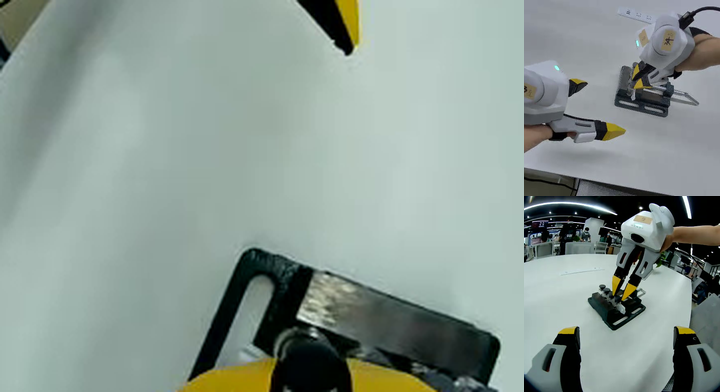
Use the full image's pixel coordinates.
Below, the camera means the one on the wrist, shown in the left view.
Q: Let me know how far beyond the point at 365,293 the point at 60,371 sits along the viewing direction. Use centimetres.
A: 3.0 centimeters
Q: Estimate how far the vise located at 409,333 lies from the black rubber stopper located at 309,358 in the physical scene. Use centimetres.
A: 4.8 centimeters
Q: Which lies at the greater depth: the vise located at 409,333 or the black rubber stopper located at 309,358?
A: The vise
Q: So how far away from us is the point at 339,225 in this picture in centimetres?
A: 20.2 centimeters
